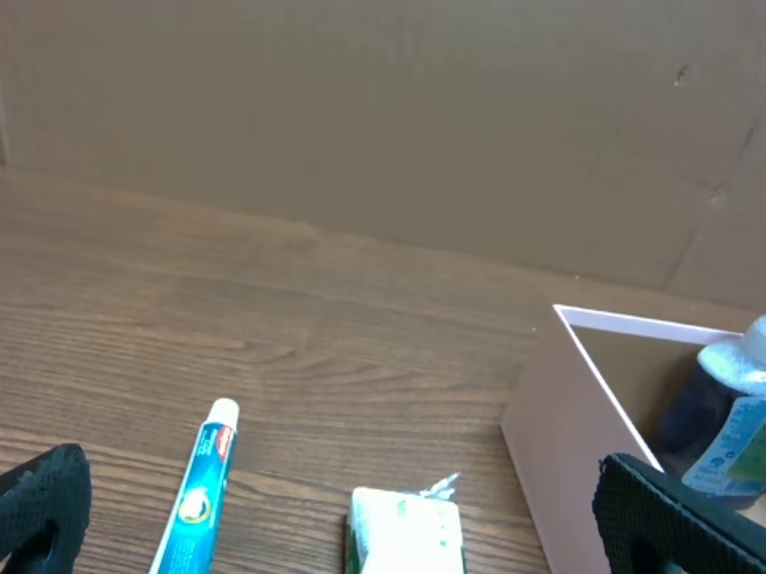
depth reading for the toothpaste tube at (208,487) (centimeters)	26.3
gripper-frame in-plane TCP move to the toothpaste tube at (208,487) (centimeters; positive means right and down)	(-7.0, 13.4)
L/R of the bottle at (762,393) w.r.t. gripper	right
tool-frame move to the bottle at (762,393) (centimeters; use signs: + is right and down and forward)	(23.4, 10.7, 16.2)
